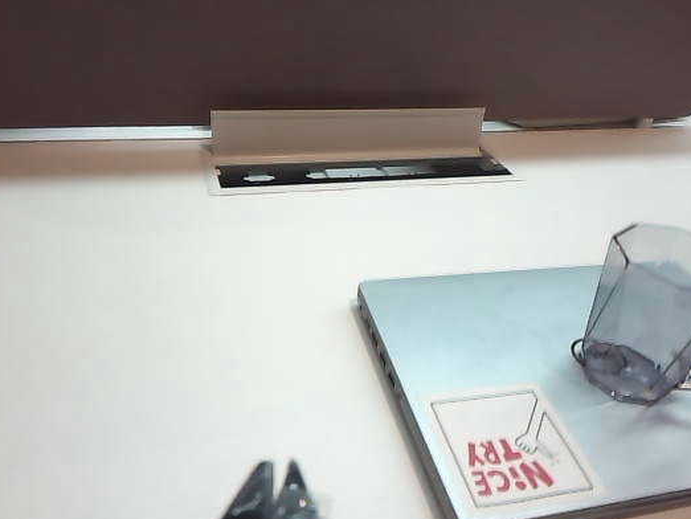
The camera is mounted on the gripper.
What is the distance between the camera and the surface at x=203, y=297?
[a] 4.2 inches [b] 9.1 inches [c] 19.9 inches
c
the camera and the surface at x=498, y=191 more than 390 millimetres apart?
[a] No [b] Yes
b
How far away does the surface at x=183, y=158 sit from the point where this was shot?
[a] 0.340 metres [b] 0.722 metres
b
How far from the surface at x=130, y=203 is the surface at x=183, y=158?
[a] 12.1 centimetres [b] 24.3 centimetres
a
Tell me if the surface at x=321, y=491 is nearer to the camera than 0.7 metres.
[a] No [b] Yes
b
